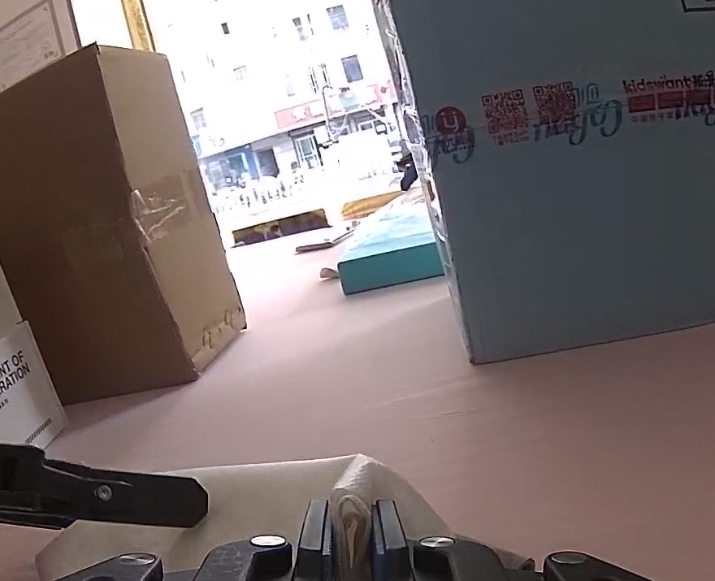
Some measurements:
At what distance from the camera does the spot at pixel (301, 297) appear, in millimetres?
Answer: 655 mm
At what distance from the camera does the spot at pixel (366, 106) appear, in millimetres?
Answer: 3449 mm
At what distance from the camera does the spot at pixel (187, 447) appear, in millimetres?
Answer: 360 mm
At what distance from the camera does the spot at pixel (64, 189) appear, in millimetres?
Answer: 439 mm
At what distance from the camera does the spot at pixel (284, 179) appear, in millimetres?
Answer: 3582 mm
At what distance from the camera does the spot at pixel (159, 322) appear, in millimetres?
Answer: 462 mm
I'm checking: the spot at pixel (452, 355) further than 800 mm from the camera?
Answer: no
